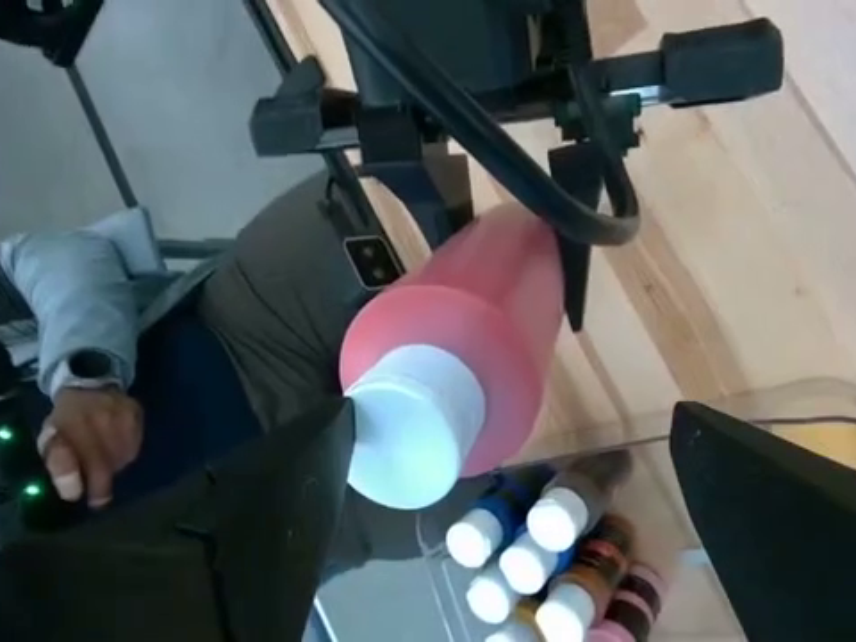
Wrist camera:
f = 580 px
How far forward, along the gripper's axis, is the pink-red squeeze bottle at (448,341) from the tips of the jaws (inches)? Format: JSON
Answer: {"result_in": 0.7}
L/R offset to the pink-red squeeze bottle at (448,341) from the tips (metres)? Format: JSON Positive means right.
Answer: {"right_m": -0.013}
